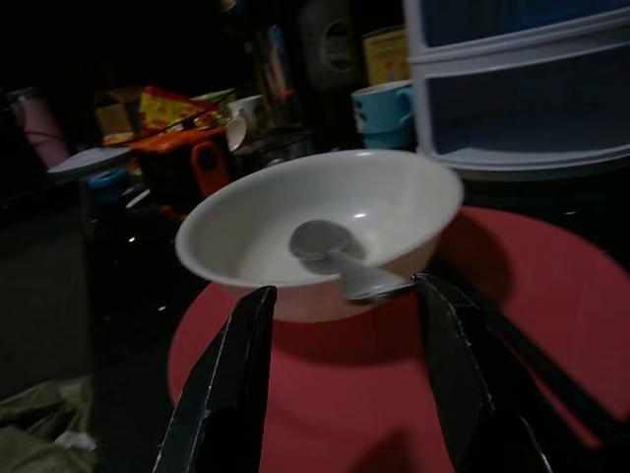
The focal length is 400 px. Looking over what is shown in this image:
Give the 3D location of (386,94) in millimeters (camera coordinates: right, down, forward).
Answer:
(89, -171, 511)

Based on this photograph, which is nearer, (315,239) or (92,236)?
(315,239)

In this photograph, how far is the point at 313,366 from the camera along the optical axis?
0.165 metres

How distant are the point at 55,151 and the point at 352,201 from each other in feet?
3.779

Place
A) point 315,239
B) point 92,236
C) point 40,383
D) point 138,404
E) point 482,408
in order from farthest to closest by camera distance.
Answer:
point 40,383 > point 92,236 > point 315,239 > point 138,404 > point 482,408

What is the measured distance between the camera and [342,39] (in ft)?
1.940

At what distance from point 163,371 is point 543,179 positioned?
0.322 m

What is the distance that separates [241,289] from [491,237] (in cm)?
15.3

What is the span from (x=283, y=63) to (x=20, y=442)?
87.4cm

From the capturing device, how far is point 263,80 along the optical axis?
60.2 cm

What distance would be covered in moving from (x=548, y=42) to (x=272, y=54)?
0.379m

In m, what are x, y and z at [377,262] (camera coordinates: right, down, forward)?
(0.024, 0.014, 0.156)

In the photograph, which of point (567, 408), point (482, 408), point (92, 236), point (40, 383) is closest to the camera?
point (482, 408)

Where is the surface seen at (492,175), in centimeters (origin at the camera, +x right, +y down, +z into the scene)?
(15.6, -4.5, 35.1)

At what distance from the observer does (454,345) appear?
0.080 m

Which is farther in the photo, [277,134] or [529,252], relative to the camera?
[277,134]

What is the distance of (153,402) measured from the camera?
17.5cm

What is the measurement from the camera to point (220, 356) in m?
0.076

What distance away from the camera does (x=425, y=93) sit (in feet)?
1.264

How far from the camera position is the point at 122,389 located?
186mm

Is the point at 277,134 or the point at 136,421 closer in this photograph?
the point at 136,421

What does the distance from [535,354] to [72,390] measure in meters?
1.132

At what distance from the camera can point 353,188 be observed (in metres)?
0.268
